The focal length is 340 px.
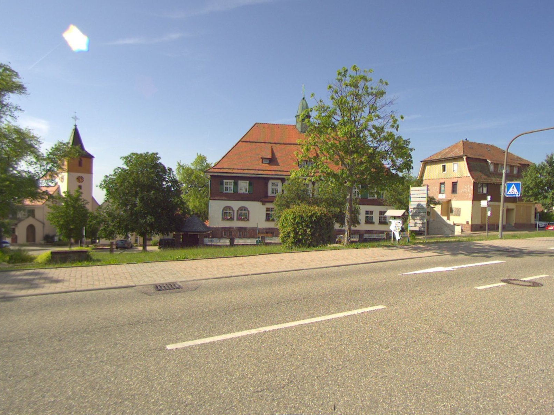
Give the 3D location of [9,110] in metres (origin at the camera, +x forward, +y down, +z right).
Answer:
(30.97, -8.15, -23.33)

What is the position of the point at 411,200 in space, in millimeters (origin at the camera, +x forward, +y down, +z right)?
(16426, -337, 6615)

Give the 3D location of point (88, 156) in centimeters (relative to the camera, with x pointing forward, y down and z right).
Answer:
(7840, -1091, -4215)

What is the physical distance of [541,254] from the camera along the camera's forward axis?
38.3ft

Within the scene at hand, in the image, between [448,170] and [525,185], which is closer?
[525,185]

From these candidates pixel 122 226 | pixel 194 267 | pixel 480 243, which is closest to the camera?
pixel 194 267

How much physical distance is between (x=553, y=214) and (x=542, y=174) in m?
40.7

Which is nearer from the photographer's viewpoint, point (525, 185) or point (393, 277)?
point (393, 277)

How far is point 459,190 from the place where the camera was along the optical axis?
5042 cm

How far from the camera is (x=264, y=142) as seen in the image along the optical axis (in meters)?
52.3

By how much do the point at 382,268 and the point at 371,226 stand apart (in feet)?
139

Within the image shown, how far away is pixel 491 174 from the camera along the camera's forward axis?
49.9 m

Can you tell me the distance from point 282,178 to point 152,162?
695 inches

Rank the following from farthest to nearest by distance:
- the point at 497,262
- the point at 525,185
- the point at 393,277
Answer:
the point at 525,185
the point at 497,262
the point at 393,277

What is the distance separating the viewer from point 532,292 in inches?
242

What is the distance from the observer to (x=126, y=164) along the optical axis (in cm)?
3999

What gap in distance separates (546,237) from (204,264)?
20763 mm

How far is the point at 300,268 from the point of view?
8.54m

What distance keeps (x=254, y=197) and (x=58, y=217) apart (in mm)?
26750

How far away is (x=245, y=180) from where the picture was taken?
1912 inches

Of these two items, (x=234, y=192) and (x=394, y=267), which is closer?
(x=394, y=267)

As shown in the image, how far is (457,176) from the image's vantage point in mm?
50859

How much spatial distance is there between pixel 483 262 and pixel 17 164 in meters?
34.8
